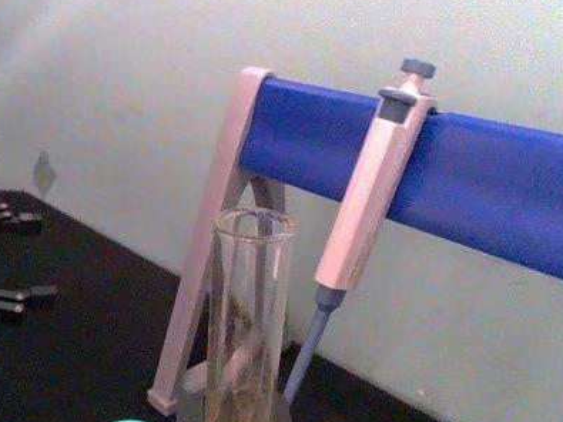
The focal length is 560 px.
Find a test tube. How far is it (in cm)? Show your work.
Pixel: (255, 354)
Endpoints: (209, 363), (277, 370)
Size in pixels = √((277 − 209)² + (370 − 363)²) = 68 px
True size ≈ 1.5 cm
Depth = focal length × true size ÷ size in pixels = 560 × 1.5 ÷ 68 = 12.4 cm
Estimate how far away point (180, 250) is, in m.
0.675
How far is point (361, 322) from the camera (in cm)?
51.4
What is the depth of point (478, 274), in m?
0.429
